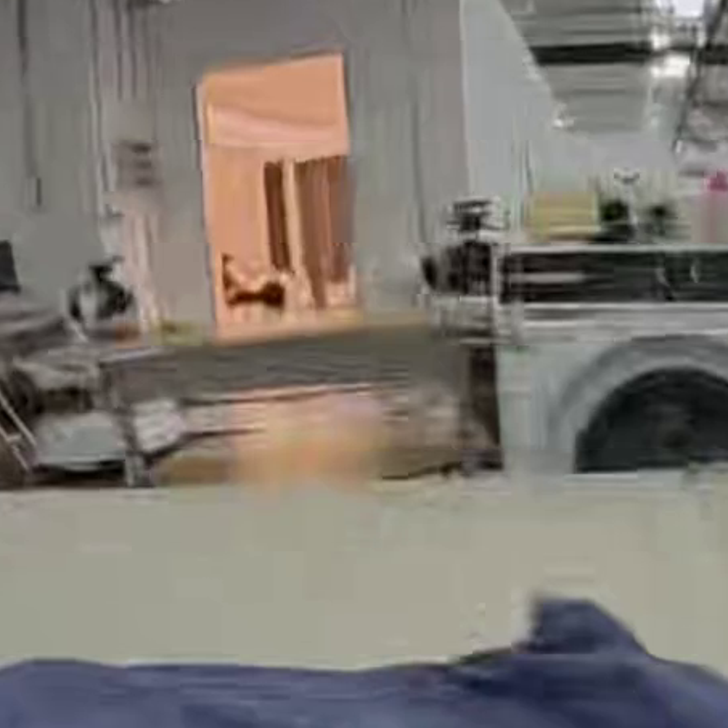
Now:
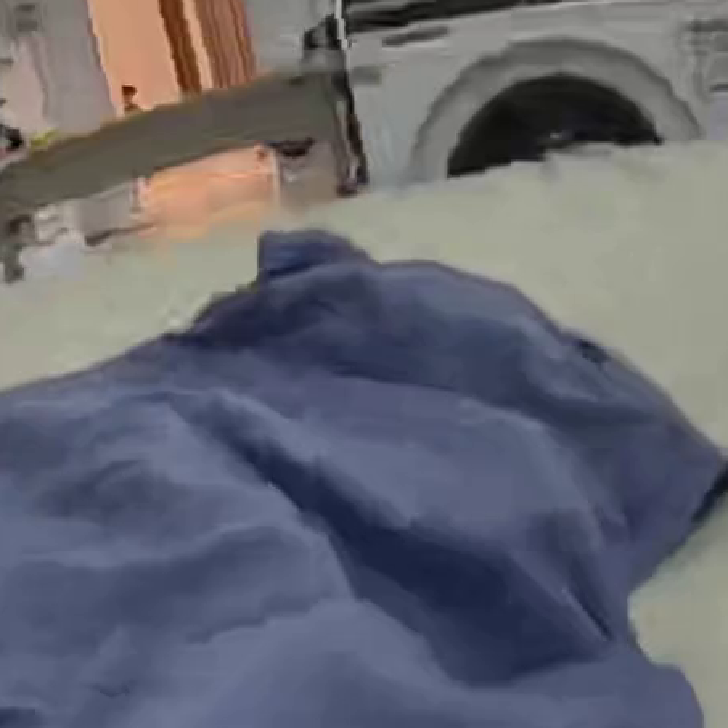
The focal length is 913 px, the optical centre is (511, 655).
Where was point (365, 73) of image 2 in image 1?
[510, 343]
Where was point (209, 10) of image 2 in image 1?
[310, 192]
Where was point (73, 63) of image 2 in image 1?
[182, 227]
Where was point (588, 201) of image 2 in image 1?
out of view
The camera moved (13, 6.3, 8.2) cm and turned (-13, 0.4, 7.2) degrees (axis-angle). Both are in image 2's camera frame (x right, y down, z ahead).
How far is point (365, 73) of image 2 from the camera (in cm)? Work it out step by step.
In image 1: (510, 343)
Lens distortion: too large to triangulate
Estimated depth ≈ 118.2 cm
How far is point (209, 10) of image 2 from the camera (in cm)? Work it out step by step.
In image 1: (310, 192)
Lens distortion: too large to triangulate
Estimated depth ≈ 502.6 cm
